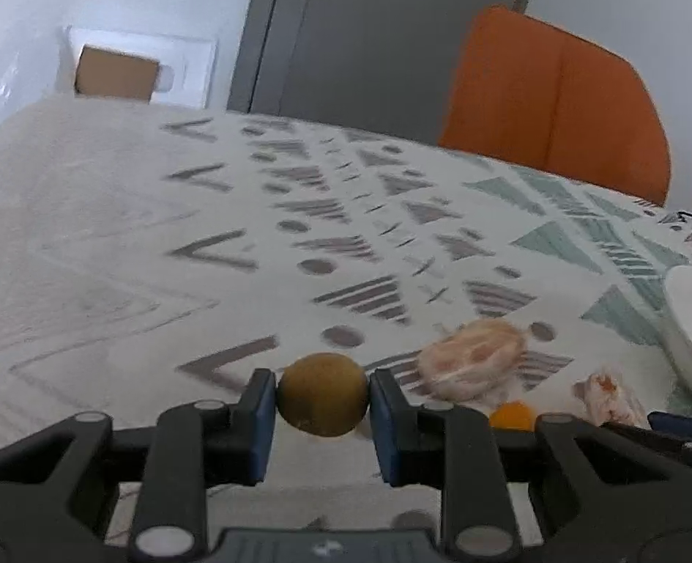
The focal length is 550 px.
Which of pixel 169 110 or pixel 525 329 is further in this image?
pixel 169 110

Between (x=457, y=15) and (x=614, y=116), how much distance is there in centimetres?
94.9

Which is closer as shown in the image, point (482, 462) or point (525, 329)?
point (482, 462)

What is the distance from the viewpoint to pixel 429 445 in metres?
0.10

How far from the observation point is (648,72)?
1.14 m

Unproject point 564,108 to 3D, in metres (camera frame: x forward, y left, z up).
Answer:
(0.813, -0.361, 0.279)

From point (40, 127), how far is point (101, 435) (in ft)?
1.10

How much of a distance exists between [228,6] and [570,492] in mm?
1617

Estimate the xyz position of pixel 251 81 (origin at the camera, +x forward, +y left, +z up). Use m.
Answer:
(1.557, 0.285, 0.603)

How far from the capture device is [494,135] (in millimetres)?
730

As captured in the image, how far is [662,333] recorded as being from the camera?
330 mm

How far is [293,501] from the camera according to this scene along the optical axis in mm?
170

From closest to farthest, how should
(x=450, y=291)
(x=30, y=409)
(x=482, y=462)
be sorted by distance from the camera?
(x=482, y=462) → (x=30, y=409) → (x=450, y=291)

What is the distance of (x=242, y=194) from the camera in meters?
0.33

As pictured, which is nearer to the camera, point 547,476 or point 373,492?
point 547,476

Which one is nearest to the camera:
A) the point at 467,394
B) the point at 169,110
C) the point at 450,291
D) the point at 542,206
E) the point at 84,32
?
the point at 467,394

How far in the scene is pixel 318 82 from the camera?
160.3 centimetres

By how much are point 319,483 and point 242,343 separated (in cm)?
6.9

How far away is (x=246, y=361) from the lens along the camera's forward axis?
21.1 centimetres

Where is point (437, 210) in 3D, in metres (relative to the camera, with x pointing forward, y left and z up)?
(0.381, -0.065, 0.050)

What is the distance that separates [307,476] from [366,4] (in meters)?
1.59

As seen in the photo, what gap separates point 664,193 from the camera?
0.82 metres

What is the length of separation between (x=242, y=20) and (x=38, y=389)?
4.995ft
